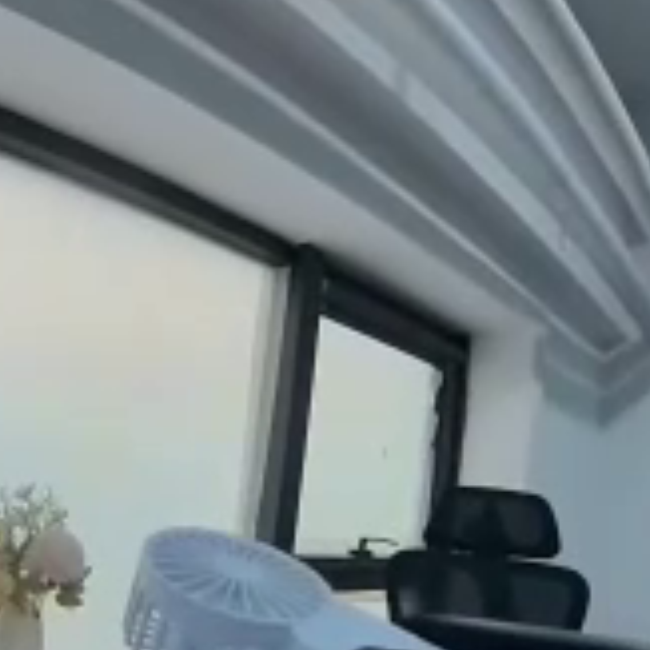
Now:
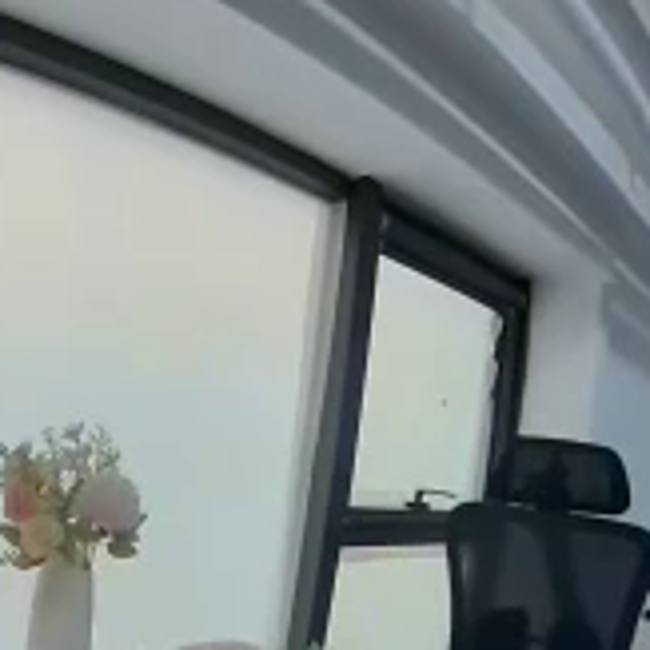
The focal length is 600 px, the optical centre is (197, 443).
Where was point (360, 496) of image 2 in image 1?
[304, 545]
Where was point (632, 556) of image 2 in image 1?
[564, 597]
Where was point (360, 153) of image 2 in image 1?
[302, 222]
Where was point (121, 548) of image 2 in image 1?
[68, 599]
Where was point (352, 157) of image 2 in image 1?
[294, 226]
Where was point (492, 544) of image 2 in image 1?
[432, 589]
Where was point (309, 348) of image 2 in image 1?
[253, 406]
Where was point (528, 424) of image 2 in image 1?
[466, 473]
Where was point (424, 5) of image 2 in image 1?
[361, 86]
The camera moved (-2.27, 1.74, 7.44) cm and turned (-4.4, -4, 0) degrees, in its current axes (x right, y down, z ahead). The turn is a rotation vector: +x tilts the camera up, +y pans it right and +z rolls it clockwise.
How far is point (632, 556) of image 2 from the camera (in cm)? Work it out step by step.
Same point in image 1: (564, 597)
Lens distortion: too large to triangulate
Estimated depth ≈ 126.0 cm
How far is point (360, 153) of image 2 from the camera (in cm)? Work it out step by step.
Same point in image 1: (302, 222)
Lens distortion: too large to triangulate
Estimated depth ≈ 130.4 cm
